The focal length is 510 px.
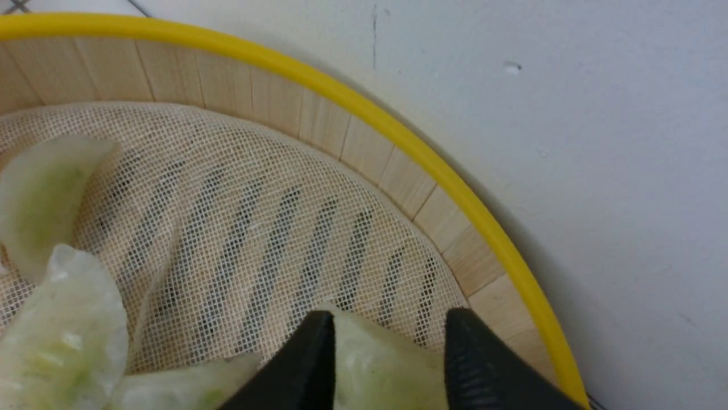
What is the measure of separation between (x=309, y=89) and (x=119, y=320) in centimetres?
8.5

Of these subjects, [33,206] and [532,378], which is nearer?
[532,378]

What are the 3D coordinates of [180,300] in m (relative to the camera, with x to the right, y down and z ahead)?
(-0.057, 0.028, 0.160)

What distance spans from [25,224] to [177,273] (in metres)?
0.04

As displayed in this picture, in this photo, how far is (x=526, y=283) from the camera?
142 mm

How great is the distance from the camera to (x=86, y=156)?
0.542ft

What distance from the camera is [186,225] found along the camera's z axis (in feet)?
0.55

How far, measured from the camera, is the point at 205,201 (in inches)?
6.80

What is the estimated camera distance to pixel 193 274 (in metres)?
0.16

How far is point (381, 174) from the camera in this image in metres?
0.17

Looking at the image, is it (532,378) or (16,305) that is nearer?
(532,378)

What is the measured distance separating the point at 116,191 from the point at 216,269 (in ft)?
0.14

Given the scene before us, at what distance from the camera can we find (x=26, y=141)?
0.17m

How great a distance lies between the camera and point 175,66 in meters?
0.17

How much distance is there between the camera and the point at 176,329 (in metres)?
0.16

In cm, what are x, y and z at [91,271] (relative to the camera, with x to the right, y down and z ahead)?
(-7.5, 1.7, 14.2)

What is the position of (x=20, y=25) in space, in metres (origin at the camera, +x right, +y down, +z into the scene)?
(-0.098, -0.053, 0.147)

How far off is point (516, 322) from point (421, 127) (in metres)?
0.06

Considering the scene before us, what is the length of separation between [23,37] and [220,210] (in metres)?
0.07
